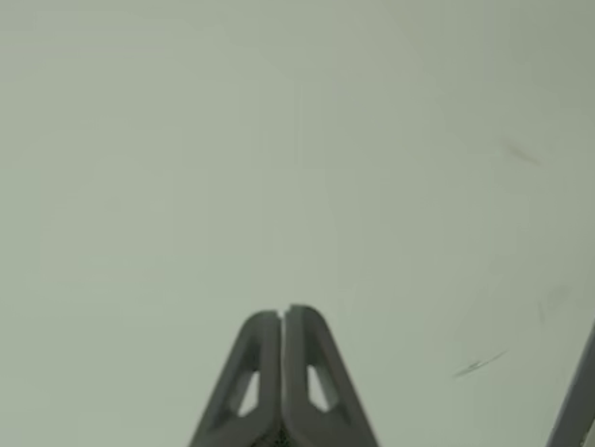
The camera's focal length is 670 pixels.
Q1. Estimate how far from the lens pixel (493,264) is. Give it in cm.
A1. In this image, the depth of pixel (493,264) is roughly 67.2 centimetres.

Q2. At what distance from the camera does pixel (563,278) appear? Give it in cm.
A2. The camera sees pixel (563,278) at a depth of 69.8 centimetres.

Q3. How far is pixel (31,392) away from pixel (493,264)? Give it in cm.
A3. Between pixel (31,392) and pixel (493,264), the distance is 48.0 centimetres.

